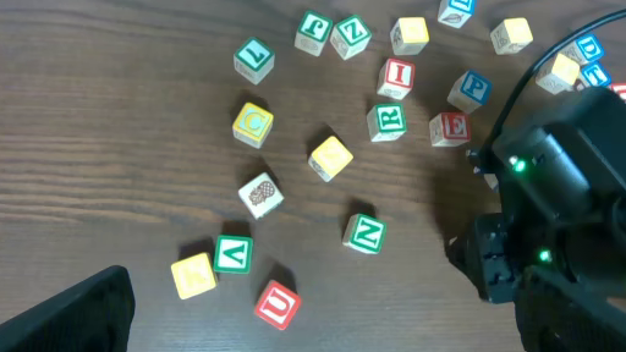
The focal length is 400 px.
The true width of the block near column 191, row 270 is 3.0 cm.
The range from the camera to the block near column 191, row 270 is 33.3 cm.
